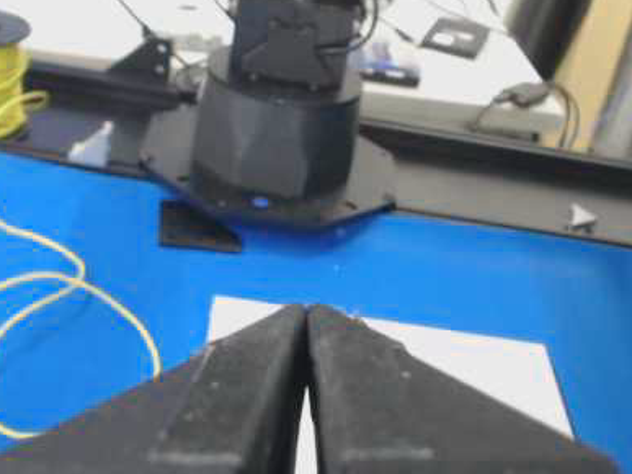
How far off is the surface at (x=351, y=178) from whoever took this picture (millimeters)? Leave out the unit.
791
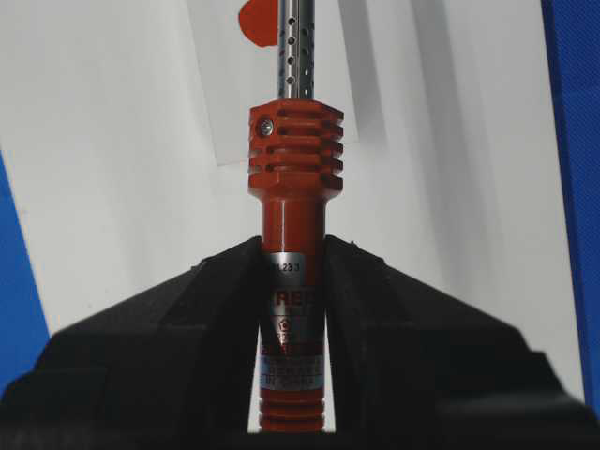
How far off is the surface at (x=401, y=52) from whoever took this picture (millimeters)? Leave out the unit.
240
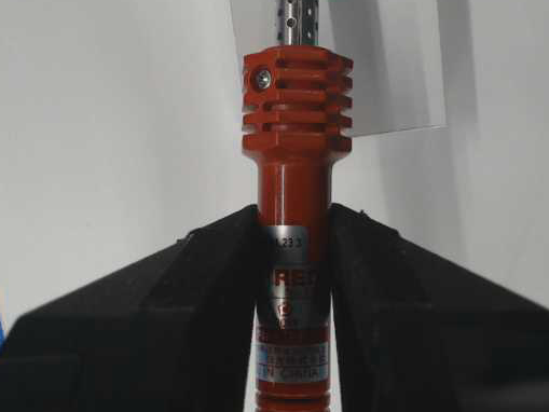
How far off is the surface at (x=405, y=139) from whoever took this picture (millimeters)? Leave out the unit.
205
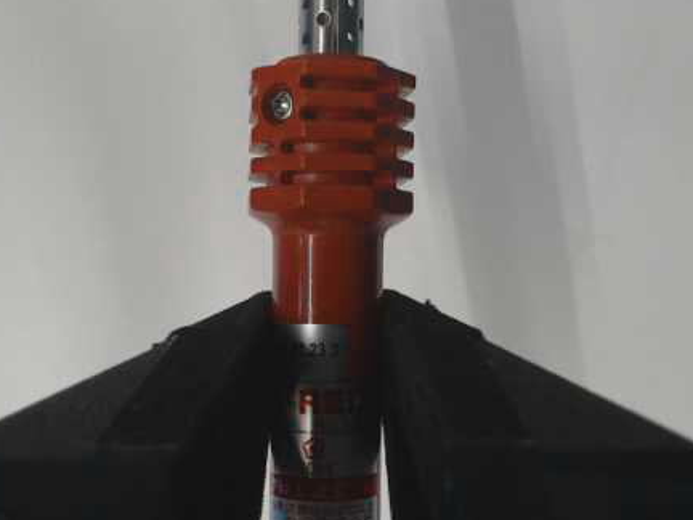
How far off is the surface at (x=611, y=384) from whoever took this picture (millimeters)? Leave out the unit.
220
